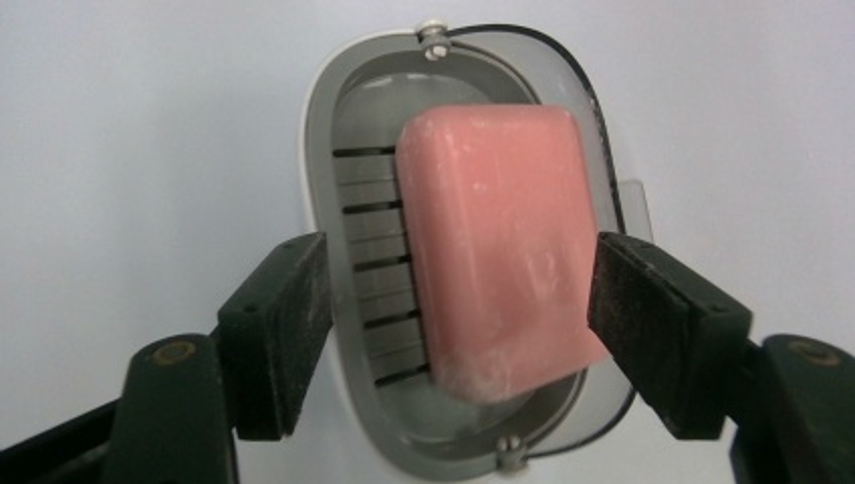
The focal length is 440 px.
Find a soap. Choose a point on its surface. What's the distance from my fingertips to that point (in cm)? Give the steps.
Where the fingertips would meet: pixel (461, 267), depth: about 11.2 cm
Soap: pixel (501, 220), depth: about 12.3 cm
Forward = object depth - fingertip depth = 12.3 - 11.2 = 1.1 cm
Right of the fingertips: about 1.2 cm
Down from the fingertips: about -1.2 cm
Total distance = sqrt(forward^2 + right^2 + down^2) = sqrt(1.1^2 + 1.2^2 + (-1.2)^2) = 2.0 cm
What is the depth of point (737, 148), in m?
0.177
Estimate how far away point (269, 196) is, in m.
0.171
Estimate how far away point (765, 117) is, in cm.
17.8
